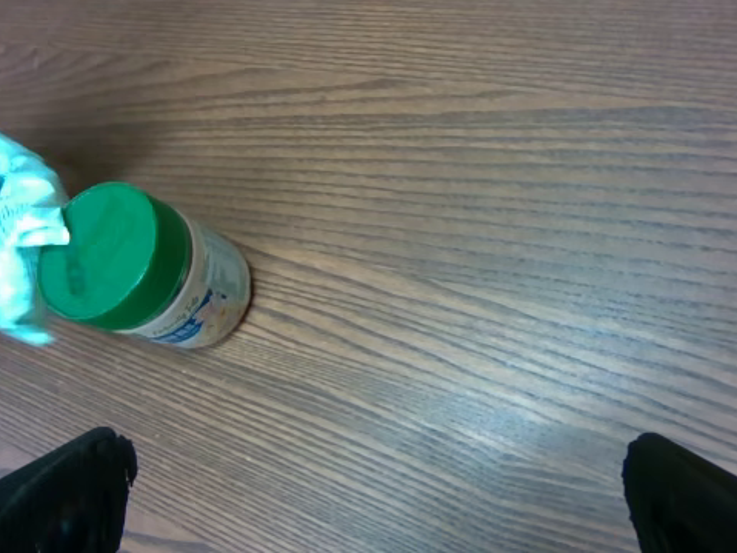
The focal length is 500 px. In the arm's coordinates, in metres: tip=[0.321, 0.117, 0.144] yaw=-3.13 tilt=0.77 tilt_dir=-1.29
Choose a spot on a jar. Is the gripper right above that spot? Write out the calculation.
Jar: pixel (143, 278)
Going straight down, the gripper lands at: (468, 443)
Error right in the picture ≈ -0.127 m
Error up in the picture ≈ 0.066 m
Picture right, in the arm's axes = (cos(yaw), sin(yaw)) = (cos(-3.13), sin(-3.13)) = (-1.000, -0.012)
Picture up, in the arm's axes = (-sin(yaw), cos(yaw)) = (0.012, -1.000)
Move = error right × picture right + error up × picture up = -0.127 × (-1.000, -0.012) + 0.066 × (0.012, -1.000) = (0.128, -0.064) m
Target = tip + move = (0.321, 0.117) + (0.128, -0.064) = (0.449, 0.053) m
Length of the move = √(0.128² + (-0.064)²) = 0.143 m
Lined up (within 0.02 m)? 0.143 ≥ 0.02, so no
